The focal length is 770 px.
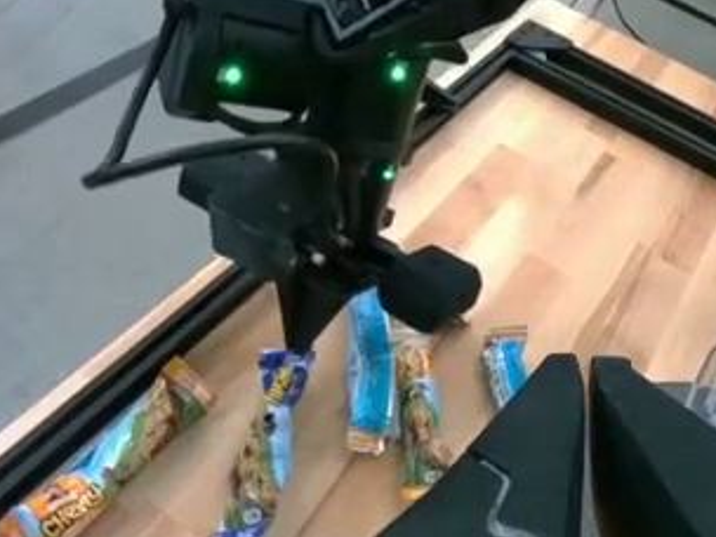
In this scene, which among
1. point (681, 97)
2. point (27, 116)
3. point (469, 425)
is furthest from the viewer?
point (27, 116)

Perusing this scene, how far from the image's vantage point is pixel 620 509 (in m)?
0.080

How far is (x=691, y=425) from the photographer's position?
7.6 cm

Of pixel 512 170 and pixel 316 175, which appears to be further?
pixel 512 170

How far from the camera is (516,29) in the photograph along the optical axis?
0.828 meters

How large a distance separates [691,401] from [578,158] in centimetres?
27.4

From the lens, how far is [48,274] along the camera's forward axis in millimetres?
1628

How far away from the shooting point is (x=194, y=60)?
14.36 inches

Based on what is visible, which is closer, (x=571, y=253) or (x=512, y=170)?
(x=571, y=253)

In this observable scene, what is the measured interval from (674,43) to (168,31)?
8.268 ft

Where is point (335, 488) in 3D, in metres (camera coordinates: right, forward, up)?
(-0.011, 0.485, -0.136)

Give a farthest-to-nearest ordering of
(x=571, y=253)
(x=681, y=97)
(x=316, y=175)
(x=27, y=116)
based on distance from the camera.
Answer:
(x=27, y=116) → (x=681, y=97) → (x=571, y=253) → (x=316, y=175)

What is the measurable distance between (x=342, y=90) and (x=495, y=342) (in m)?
0.231

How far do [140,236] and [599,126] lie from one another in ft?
3.867

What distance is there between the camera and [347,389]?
0.530 m

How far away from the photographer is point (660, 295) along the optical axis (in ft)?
2.015

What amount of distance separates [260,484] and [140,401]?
0.088 metres

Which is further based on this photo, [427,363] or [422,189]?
[422,189]

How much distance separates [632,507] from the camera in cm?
7.5

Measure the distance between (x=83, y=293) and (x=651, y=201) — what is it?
3.984ft

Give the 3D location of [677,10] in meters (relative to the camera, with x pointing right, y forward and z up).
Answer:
(1.182, 2.657, 0.967)

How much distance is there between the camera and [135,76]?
204.5 cm

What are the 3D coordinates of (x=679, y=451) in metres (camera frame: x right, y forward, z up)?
(0.031, 0.071, -0.018)
